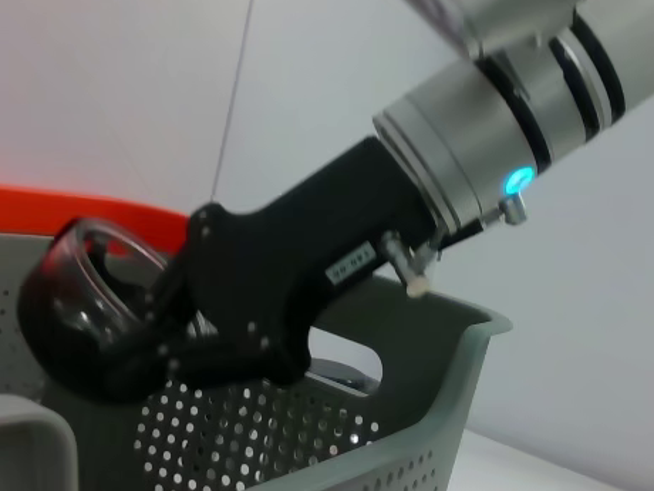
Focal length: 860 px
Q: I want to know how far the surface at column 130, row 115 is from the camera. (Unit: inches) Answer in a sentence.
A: Looking through the camera, the surface at column 130, row 115 is about 20.3 in away.
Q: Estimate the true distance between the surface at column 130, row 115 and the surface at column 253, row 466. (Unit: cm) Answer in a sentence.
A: A string stretched from the surface at column 130, row 115 to the surface at column 253, row 466 would measure 21.4 cm.
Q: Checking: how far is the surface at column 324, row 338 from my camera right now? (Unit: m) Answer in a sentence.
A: Looking through the camera, the surface at column 324, row 338 is about 0.772 m away.
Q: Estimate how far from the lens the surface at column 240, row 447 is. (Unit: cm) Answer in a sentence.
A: The surface at column 240, row 447 sits 47.8 cm from the camera.
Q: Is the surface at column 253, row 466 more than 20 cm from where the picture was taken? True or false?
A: true
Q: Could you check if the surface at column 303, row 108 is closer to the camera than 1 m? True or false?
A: true
